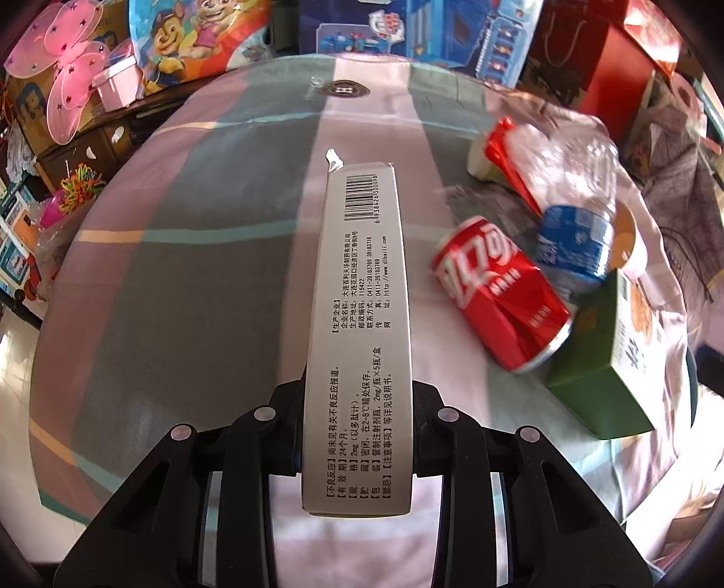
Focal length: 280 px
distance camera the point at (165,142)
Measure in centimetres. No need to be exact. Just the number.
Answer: 28
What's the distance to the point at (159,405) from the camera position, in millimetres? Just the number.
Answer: 140
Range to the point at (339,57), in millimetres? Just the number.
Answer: 352
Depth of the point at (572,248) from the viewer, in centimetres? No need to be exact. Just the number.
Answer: 15
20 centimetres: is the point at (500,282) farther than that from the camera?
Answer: Nope.
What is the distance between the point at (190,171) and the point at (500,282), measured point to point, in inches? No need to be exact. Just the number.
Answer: 12
